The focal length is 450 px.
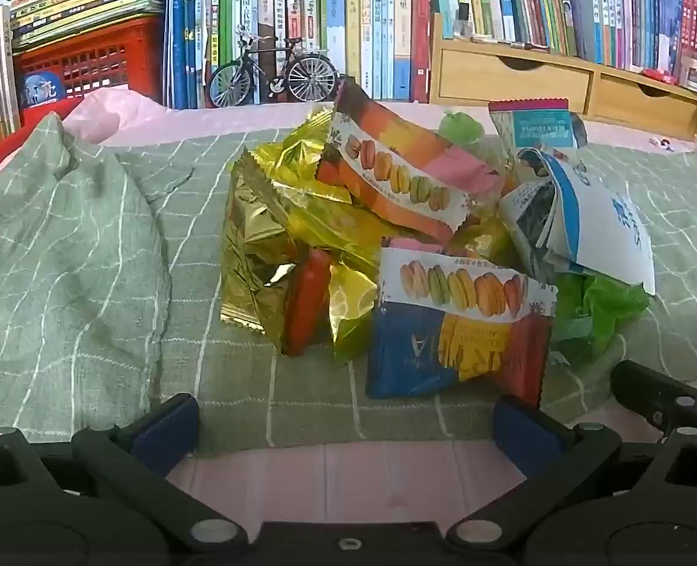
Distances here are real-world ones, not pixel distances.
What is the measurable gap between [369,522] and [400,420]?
0.041m

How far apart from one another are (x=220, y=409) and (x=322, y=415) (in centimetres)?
3.7

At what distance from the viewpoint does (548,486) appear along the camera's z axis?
0.221 ft

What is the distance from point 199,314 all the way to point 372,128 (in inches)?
4.51

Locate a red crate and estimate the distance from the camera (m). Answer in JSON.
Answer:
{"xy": [93, 62], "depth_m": 0.478}

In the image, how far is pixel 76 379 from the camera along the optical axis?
0.150 meters

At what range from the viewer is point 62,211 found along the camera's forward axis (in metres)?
0.268

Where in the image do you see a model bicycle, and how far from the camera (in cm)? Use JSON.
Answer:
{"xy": [274, 71], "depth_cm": 55.5}

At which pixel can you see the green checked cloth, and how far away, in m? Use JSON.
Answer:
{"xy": [51, 286], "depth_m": 0.195}

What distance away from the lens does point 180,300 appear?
0.671ft

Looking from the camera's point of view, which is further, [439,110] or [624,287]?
[439,110]

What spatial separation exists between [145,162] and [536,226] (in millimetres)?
318

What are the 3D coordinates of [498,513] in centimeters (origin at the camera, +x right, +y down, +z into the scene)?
(2.4, 3.6, 6.2)

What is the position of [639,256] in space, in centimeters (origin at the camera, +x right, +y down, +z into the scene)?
(15.4, -1.5, 20.3)

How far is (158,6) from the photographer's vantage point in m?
0.467

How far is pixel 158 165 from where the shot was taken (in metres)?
0.352

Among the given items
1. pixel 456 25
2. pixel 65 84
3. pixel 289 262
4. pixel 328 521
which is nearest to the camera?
pixel 328 521

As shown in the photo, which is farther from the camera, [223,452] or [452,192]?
[452,192]

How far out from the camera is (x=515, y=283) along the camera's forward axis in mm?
145

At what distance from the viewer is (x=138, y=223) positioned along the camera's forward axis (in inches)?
9.28
